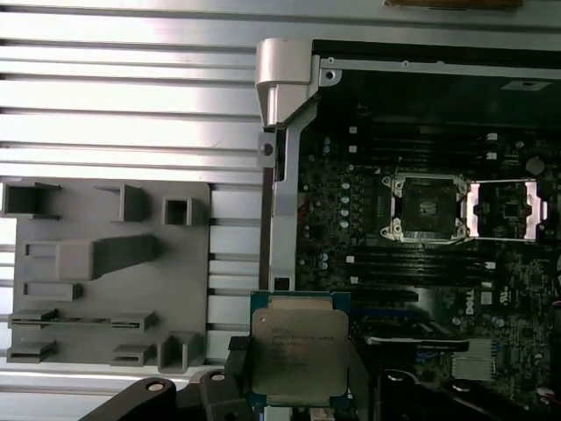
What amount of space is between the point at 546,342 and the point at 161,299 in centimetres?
42.5

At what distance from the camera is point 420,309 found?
1.233 feet

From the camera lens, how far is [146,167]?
1.311ft

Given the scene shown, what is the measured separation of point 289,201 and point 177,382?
273 millimetres

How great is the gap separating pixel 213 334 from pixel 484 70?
0.355 m

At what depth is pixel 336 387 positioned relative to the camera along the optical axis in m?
0.151

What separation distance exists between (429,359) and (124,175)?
39.5cm

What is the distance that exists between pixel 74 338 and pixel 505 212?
1.636 ft

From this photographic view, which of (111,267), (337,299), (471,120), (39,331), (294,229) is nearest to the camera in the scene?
(337,299)

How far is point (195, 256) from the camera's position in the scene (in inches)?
15.38

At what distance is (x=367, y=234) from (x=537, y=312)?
205mm

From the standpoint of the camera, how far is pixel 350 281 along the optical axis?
37.2cm

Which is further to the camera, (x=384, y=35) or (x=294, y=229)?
(x=384, y=35)

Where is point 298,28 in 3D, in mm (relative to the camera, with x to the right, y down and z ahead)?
(23, -216, 403)

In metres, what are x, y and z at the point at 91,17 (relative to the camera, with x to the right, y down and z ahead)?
(-0.219, -0.231, 0.403)

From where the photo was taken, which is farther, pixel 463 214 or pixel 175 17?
pixel 175 17

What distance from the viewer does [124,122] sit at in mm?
400

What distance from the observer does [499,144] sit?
37.8 centimetres

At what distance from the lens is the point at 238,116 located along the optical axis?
0.401 m

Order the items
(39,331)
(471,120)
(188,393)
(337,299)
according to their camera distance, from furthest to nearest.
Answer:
(39,331), (471,120), (337,299), (188,393)

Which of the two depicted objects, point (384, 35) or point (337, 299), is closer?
point (337, 299)

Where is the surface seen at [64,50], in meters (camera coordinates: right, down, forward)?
(-0.251, -0.192, 0.403)

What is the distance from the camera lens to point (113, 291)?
0.389m
